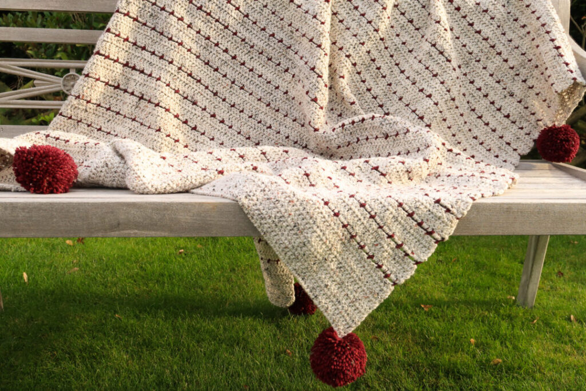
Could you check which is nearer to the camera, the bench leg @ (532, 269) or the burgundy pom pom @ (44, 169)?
The burgundy pom pom is nearer the lens.

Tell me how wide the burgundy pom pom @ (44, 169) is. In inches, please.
The burgundy pom pom @ (44, 169): about 4.1 in.

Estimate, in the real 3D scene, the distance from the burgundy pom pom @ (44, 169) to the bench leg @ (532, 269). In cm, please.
My estimate is 104.6 cm.

